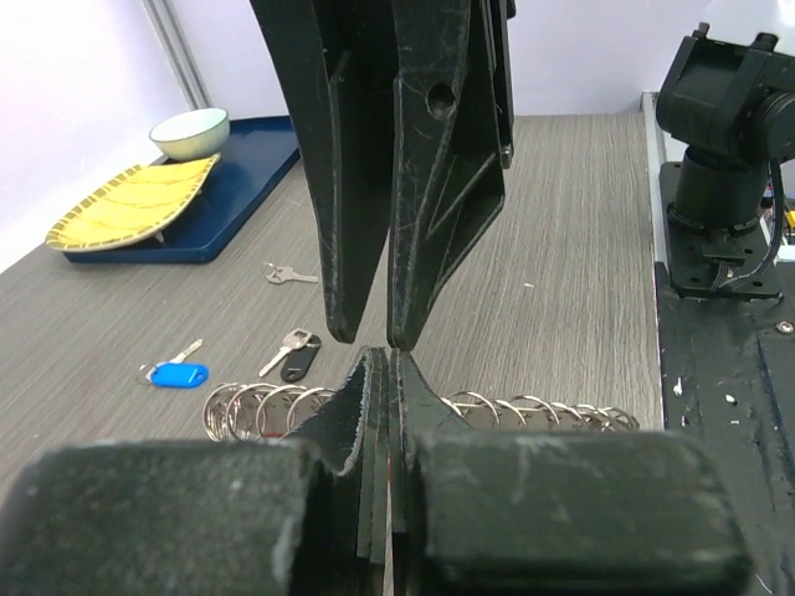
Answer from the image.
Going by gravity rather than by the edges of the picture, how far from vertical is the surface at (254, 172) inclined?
89 deg
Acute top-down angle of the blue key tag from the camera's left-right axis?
6 deg
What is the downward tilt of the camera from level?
40 deg
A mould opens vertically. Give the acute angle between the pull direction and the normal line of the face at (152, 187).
4 deg
